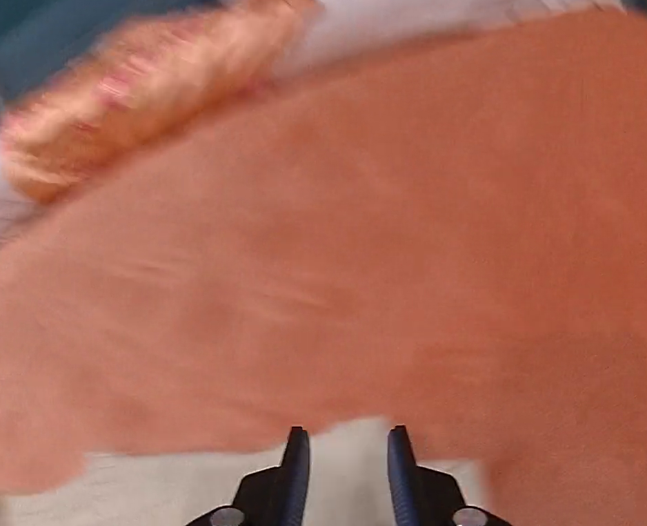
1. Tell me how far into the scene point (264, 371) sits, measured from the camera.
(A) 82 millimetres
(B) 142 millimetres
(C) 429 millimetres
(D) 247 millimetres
D
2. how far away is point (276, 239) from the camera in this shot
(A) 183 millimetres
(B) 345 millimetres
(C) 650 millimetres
B
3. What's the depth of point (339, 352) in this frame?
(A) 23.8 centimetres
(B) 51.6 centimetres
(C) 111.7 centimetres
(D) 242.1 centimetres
A
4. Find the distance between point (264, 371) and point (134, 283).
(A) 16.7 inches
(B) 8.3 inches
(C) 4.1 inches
B
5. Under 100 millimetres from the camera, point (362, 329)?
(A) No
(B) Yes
A
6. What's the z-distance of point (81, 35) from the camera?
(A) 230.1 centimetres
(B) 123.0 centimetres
B
